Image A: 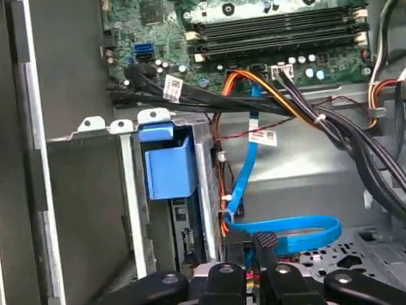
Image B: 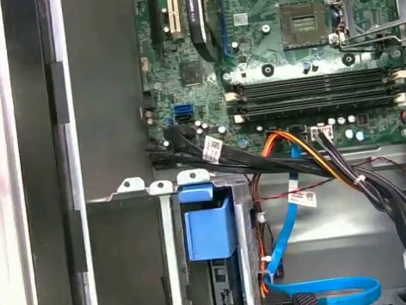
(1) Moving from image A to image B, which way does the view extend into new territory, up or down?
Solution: Up.
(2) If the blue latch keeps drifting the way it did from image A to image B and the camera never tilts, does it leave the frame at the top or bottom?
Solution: Bottom.
